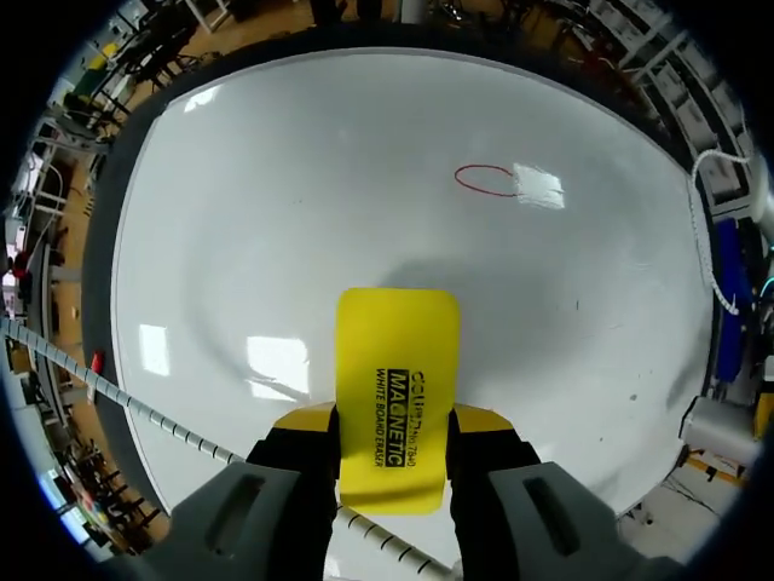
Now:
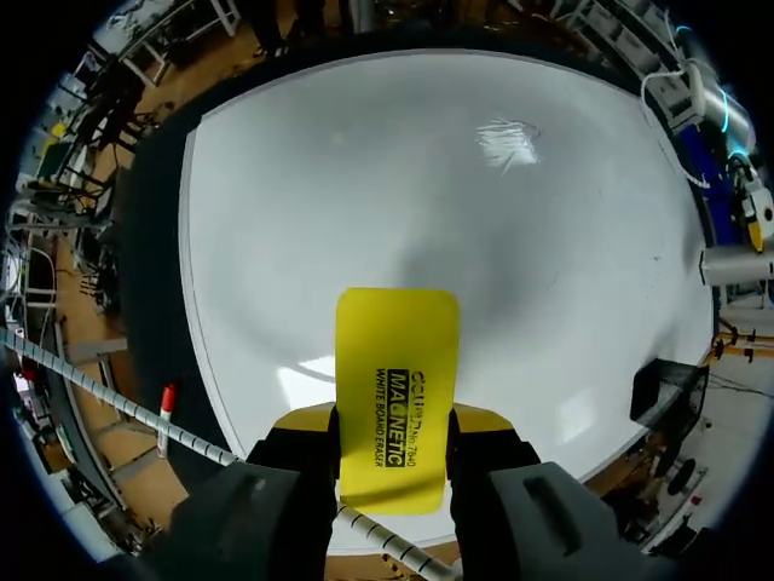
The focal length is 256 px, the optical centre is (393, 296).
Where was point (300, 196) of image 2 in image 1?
[189, 228]
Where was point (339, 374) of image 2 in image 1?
moved
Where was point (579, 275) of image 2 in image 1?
hidden
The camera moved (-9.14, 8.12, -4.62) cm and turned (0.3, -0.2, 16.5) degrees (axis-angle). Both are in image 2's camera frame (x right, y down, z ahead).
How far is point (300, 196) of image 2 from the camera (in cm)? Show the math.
In image 1: (189, 228)
Lens distortion: too large to triangulate
Estimated depth ≈ 19.9 cm
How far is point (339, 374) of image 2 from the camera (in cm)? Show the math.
In image 1: it moved, so can't triangulate
Estimated depth ≈ 8.8 cm
